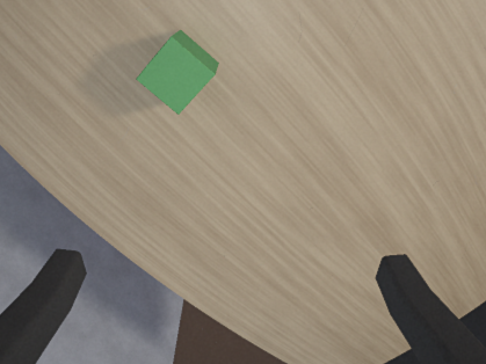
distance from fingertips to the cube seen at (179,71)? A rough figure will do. That's about 12 centimeters.
